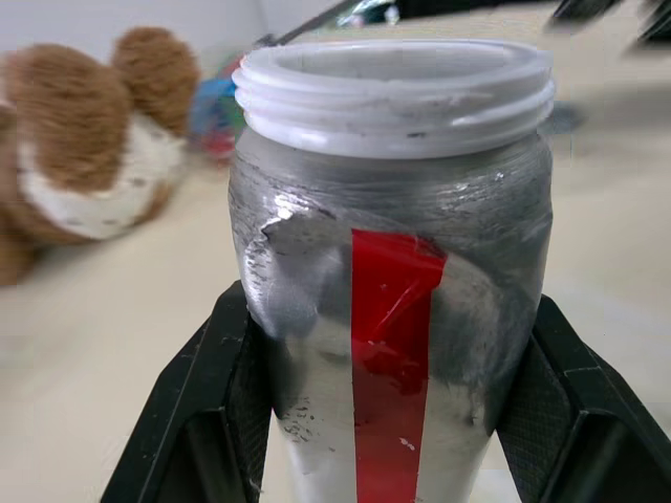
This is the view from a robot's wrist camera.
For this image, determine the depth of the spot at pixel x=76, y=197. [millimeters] 300 mm
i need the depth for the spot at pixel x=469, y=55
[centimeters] 7.2 cm
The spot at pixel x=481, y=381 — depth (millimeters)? 64 mm
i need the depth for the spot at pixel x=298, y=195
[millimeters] 57 mm
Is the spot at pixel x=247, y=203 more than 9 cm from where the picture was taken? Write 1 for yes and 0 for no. 0
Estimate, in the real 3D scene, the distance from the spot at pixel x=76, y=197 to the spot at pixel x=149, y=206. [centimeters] 5.4 cm
